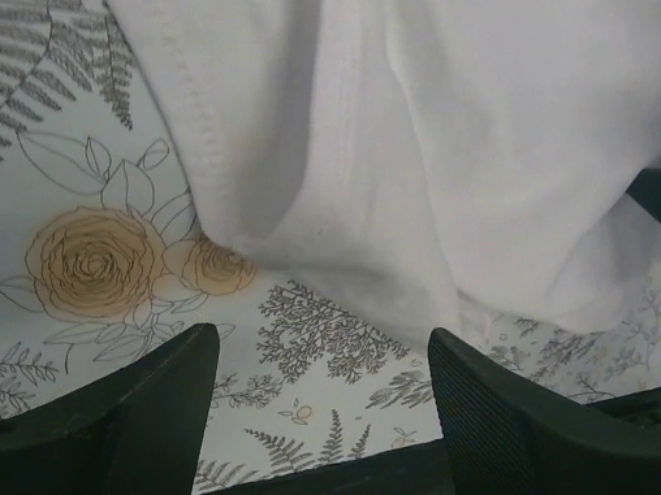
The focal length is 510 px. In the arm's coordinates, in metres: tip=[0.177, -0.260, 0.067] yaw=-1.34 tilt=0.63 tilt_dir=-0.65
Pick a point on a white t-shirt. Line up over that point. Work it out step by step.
White t-shirt: at (331, 74)
Spot straight below the gripper: (254, 271)
Error right in the image ≈ 0.026 m
Error up in the image ≈ 0.067 m
Image right, in the arm's axes = (cos(yaw), sin(yaw)) = (cos(-1.34), sin(-1.34)) = (0.229, -0.973)
Image up, in the arm's axes = (-sin(yaw), cos(yaw)) = (0.973, 0.229)
Move = error right × image right + error up × image up = 0.026 × (0.229, -0.973) + 0.067 × (0.973, 0.229) = (0.071, -0.010) m
Target = tip + move = (0.177, -0.260) + (0.071, -0.010) = (0.248, -0.270) m
Length of the move = √(0.071² + (-0.010)²) = 0.072 m
Already lined up (within 0.02 m)? 0.072 ≥ 0.02, so no
